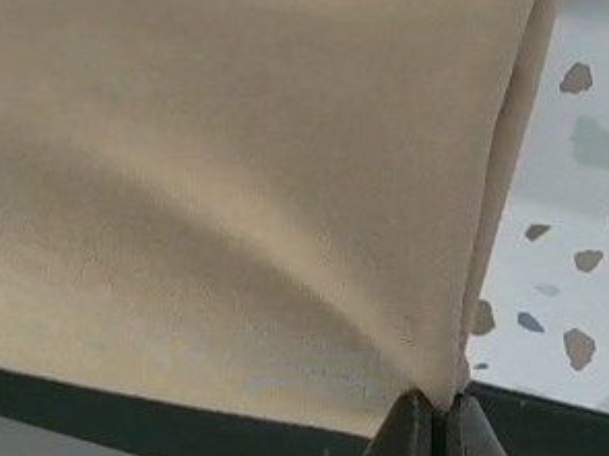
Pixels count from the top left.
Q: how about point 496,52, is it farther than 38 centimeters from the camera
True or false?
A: False
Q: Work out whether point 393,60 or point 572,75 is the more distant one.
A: The farther one is point 572,75.
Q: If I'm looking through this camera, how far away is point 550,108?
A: Roughly 24.7 centimeters.
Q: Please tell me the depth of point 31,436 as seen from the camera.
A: 47.1 centimeters, roughly.
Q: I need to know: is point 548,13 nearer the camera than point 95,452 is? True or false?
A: True
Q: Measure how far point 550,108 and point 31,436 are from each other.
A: Just about 35.3 centimeters.
